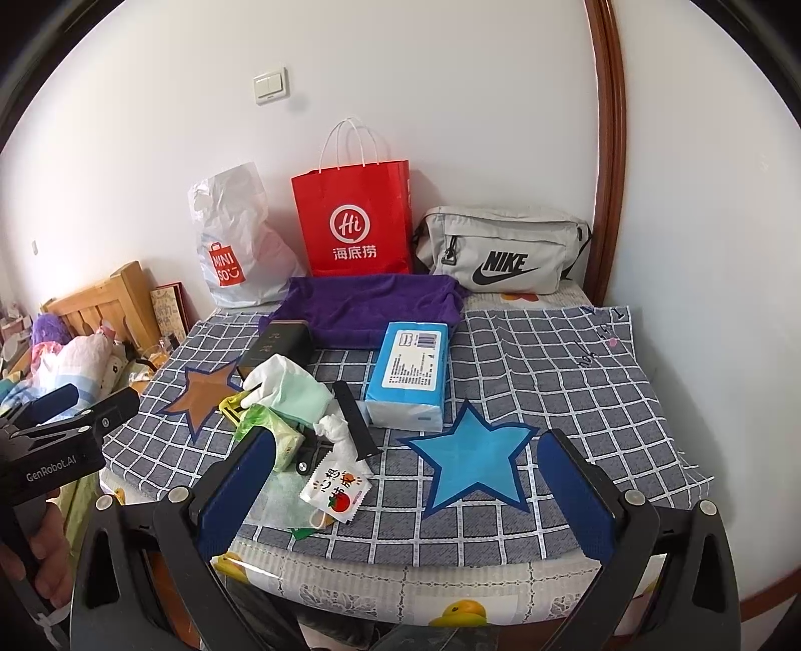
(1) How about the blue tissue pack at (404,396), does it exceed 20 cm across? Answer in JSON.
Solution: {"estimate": false}
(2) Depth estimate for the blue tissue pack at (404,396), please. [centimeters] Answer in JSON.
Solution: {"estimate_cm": 35.1}
